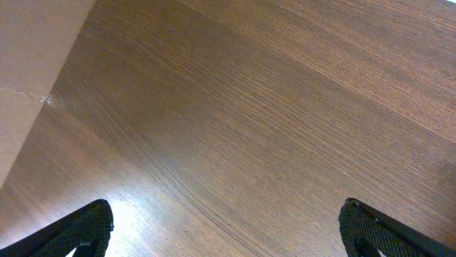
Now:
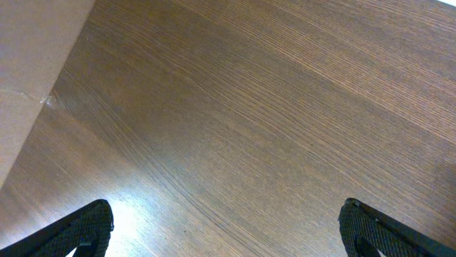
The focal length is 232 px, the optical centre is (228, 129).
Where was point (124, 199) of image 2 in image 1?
[124, 199]
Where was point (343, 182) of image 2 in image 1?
[346, 183]
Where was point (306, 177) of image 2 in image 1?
[308, 178]
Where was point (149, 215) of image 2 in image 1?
[149, 215]
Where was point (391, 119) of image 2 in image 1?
[395, 120]
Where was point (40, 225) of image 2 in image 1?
[40, 224]
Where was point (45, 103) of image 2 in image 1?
[46, 102]
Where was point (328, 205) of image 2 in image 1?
[330, 206]
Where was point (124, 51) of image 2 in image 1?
[125, 50]
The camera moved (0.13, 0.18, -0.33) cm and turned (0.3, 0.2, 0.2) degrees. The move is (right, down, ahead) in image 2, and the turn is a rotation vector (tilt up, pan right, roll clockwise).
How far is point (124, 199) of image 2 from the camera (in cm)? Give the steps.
Match in image 1: (124, 199)
Lens distortion: small
With the camera's turn undone = (124, 199) rotated by (-0.3, -0.2, -0.2) degrees = (123, 201)
Parallax in y = 201 - 199 = 2 px, too small to triangulate
Depth ≈ 40.4 cm
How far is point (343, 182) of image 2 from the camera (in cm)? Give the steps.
Match in image 1: (346, 183)
Lens distortion: small
With the camera's turn undone = (346, 183) rotated by (-0.3, -0.2, -0.2) degrees = (345, 184)
Parallax in x = 345 - 343 = 2 px, too small to triangulate
Depth ≈ 31.0 cm
